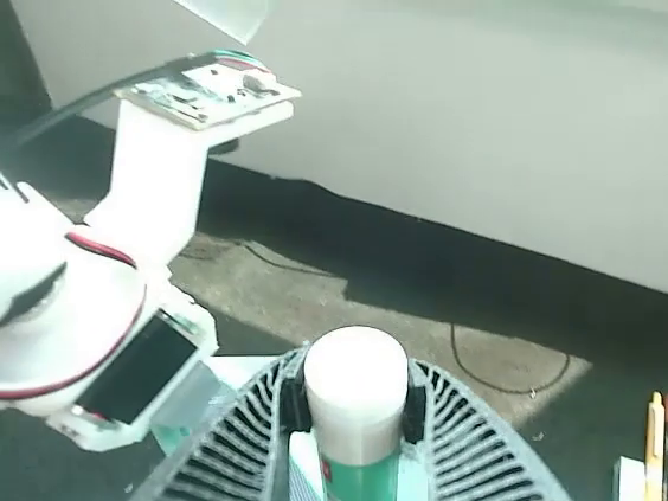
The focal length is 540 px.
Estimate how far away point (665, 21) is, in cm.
37.5
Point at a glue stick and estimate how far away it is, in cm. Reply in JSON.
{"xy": [357, 366], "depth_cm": 11.3}
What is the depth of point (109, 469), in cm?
38.4
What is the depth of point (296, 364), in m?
0.12
